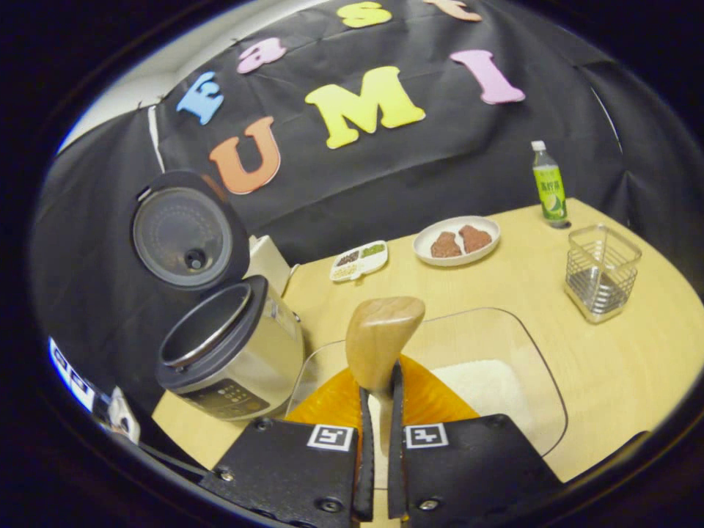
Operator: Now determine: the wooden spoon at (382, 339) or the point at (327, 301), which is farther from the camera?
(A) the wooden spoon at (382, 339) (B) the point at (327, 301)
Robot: B
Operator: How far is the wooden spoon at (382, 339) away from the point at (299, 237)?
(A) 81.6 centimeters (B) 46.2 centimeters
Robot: A
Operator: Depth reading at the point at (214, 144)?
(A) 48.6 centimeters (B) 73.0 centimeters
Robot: B
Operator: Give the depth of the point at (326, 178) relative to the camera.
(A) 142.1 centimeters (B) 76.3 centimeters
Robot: B
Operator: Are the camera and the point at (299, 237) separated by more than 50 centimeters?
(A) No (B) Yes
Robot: B
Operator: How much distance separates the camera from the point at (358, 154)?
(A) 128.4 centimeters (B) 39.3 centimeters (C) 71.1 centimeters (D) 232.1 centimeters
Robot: C
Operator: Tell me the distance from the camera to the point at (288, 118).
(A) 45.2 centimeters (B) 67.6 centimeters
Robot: B
